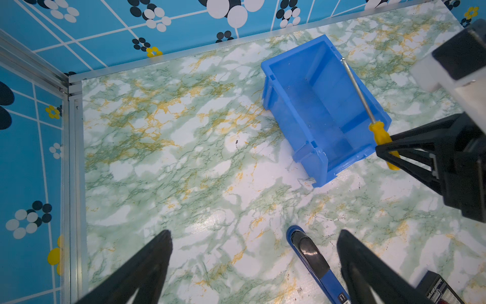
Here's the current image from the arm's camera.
Lining up the fingers on the screwdriver near <377, 127> means moving them 17.0 cm right and 0.1 cm up.
